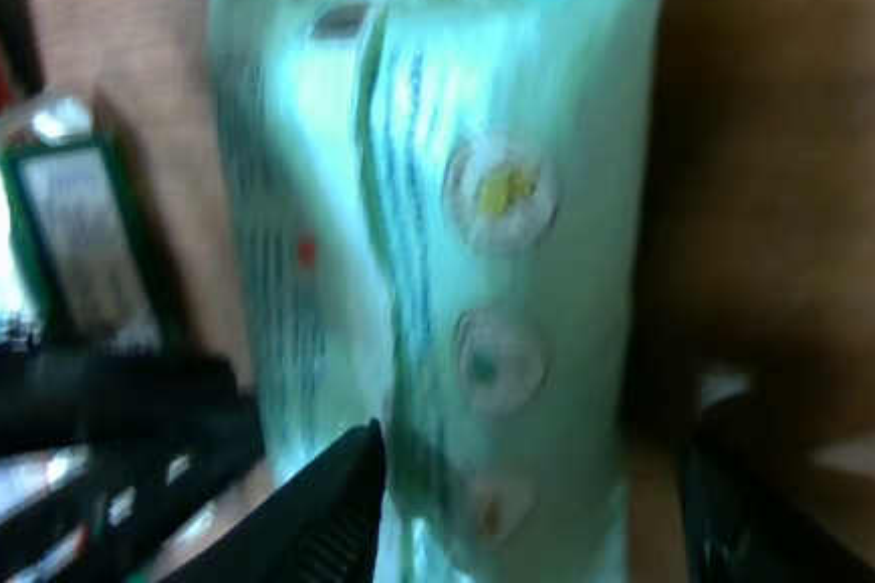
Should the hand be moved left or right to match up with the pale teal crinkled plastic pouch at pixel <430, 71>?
Left, judging by the image.
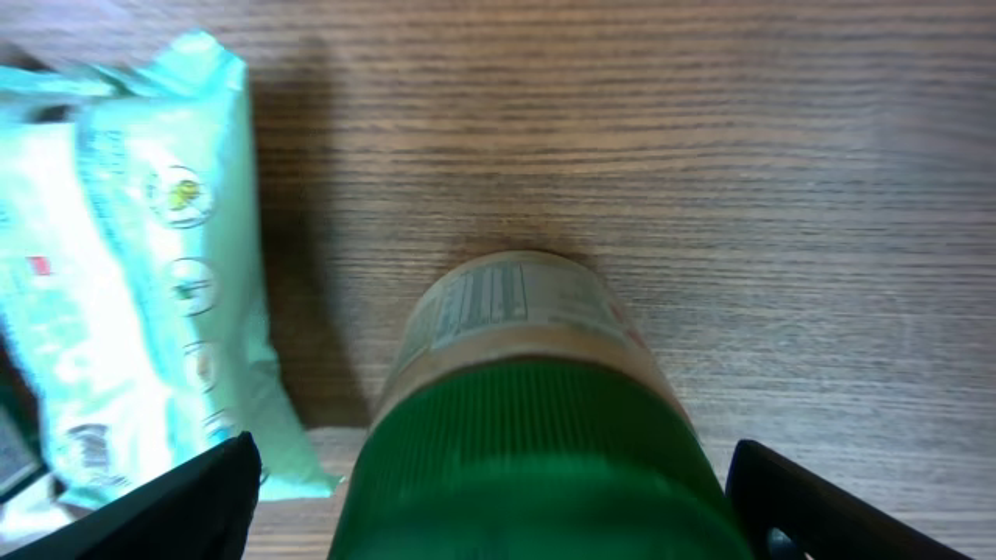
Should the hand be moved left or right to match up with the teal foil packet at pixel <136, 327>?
Left, judging by the image.
